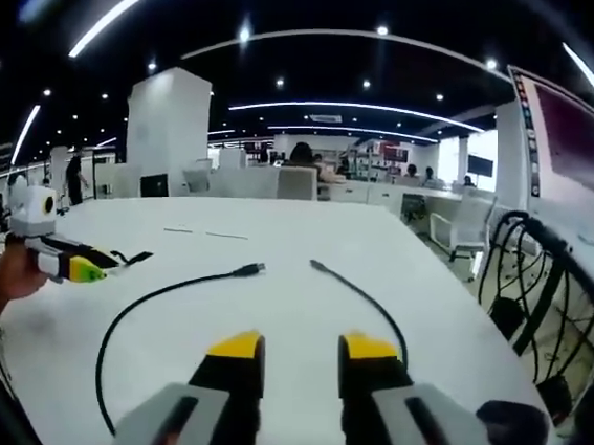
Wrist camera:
The depth of pixel (x=334, y=399) is 13.6 cm.
The depth of pixel (x=213, y=315) is 24.0 cm.
The depth of pixel (x=199, y=95) is 292.0 cm.
The depth of pixel (x=148, y=75) is 229.5 cm.
The depth of pixel (x=211, y=216) is 72.8 cm.
The depth of pixel (x=207, y=326) is 22.0 cm.
